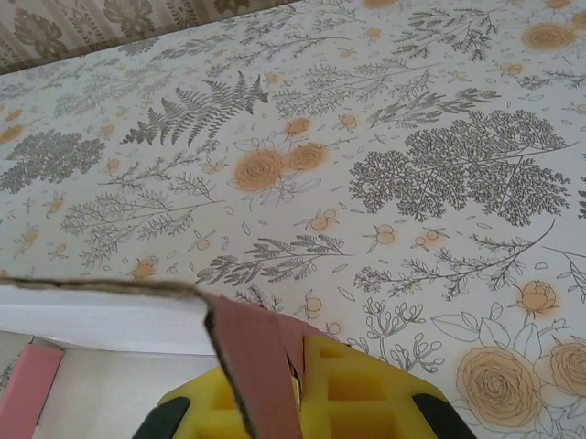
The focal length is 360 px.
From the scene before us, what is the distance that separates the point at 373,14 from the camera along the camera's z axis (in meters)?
0.392

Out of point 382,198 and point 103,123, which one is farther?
point 103,123

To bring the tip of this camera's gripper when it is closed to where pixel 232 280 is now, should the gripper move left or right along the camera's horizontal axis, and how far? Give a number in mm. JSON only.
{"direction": "left", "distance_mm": 46}

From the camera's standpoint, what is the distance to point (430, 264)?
0.226 metres

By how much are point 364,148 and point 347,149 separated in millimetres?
14

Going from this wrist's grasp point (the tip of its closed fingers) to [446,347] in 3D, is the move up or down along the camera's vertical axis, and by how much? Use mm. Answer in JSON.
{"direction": "down", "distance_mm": 36}

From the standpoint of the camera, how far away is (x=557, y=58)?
0.298 metres

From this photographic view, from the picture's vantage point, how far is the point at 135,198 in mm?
315

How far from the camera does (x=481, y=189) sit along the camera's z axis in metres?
0.246

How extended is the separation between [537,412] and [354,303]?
10.5 centimetres

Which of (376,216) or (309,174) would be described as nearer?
(376,216)

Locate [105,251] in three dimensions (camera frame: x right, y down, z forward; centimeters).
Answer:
(-15.4, 2.7, 28.9)

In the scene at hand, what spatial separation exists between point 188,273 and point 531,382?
0.219 meters

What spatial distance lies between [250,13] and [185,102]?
0.559 feet

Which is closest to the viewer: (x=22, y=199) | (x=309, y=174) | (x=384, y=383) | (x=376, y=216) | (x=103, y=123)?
(x=384, y=383)

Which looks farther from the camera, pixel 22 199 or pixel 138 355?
pixel 22 199

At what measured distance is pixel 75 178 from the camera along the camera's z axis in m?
0.348

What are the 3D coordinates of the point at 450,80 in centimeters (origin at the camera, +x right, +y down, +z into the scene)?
(13.6, -12.1, 31.0)

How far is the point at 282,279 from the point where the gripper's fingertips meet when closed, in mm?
149

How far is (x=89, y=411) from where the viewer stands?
0.724 feet

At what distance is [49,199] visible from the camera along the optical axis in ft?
1.112

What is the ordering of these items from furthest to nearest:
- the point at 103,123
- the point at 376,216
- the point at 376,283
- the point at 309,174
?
1. the point at 103,123
2. the point at 309,174
3. the point at 376,216
4. the point at 376,283

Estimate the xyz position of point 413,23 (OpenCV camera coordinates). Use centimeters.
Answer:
(12.2, -20.4, 36.8)

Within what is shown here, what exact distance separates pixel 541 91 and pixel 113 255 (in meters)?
0.367

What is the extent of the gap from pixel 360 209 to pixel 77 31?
50.5 cm

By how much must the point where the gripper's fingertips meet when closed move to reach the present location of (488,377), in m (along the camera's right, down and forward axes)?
(0.100, 0.048, 0.093)

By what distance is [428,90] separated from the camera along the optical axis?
310 millimetres
